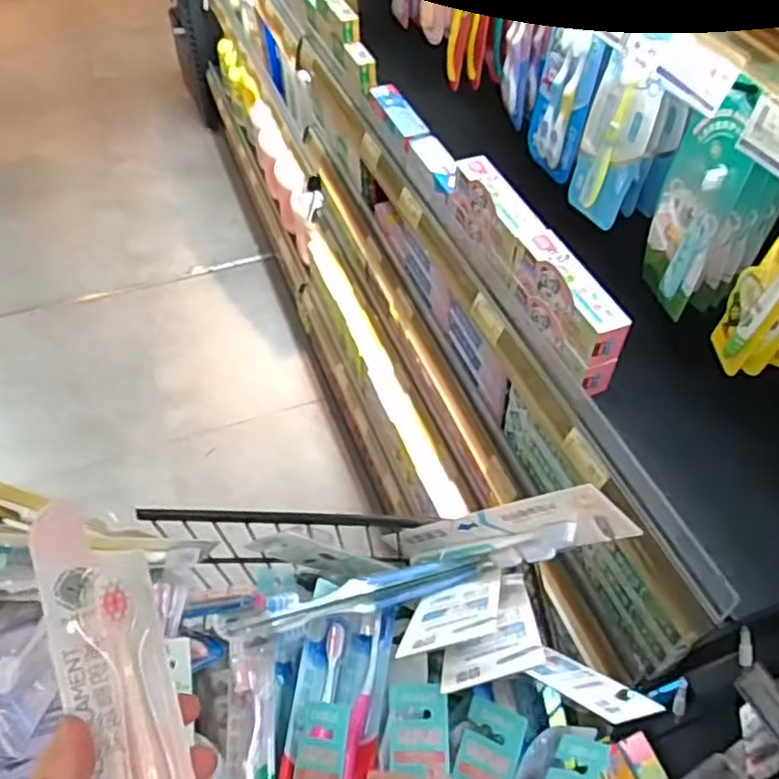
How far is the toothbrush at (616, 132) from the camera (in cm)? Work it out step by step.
Edges: (653, 34), (590, 222)
True size parallel to the image plane ≈ 19.1 cm
Size in the image = sqrt((653 - 590)^2 + (222 - 34)^2) = 198 px
Focal length ≈ 690 px
Distance = focal length * true size / size in the image = 690 * 19.1 / 198 = 66.6 cm
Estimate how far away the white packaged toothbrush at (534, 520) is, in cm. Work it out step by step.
Edges: (410, 561), (619, 509)
True size parallel to the image plane ≈ 18.5 cm
Size in the image = sqrt((619 - 410)^2 + (561 - 509)^2) = 215 px
Distance = focal length * true size / size in the image = 690 * 18.5 / 215 = 59.4 cm
